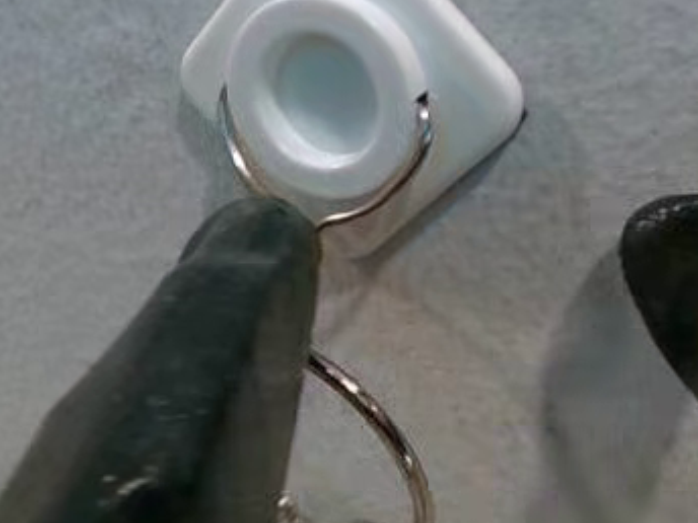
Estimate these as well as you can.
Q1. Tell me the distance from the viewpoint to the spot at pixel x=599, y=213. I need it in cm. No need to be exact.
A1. 11 centimetres

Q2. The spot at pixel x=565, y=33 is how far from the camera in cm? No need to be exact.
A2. 10 centimetres

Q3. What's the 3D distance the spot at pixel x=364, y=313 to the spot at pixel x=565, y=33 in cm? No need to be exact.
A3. 6 centimetres

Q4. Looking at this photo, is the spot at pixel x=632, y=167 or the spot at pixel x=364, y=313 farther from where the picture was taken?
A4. the spot at pixel x=364, y=313

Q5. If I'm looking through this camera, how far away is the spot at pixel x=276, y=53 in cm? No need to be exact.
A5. 11 centimetres

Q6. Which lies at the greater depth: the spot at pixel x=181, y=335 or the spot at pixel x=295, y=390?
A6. the spot at pixel x=295, y=390

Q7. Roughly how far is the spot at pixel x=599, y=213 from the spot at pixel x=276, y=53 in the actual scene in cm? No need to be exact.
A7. 5 centimetres

